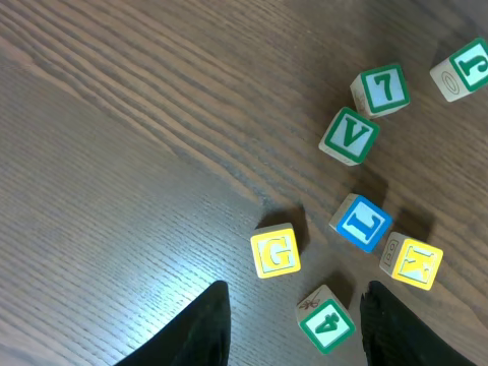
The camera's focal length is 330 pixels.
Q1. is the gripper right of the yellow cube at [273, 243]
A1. Yes.

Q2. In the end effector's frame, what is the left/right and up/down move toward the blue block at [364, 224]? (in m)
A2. Move the gripper 0.050 m right and 0.053 m down.

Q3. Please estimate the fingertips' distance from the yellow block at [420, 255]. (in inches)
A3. Around 6.4 in, I'd say.

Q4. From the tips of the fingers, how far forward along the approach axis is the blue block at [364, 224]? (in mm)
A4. 122 mm forward.

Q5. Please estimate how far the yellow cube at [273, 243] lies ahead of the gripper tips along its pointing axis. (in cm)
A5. 11.4 cm forward.

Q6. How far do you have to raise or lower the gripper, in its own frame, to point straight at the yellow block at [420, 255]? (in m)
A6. You'd move 0.075 m down.

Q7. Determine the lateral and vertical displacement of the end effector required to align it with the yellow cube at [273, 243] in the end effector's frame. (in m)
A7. Move 0.012 m left and 0.064 m down.

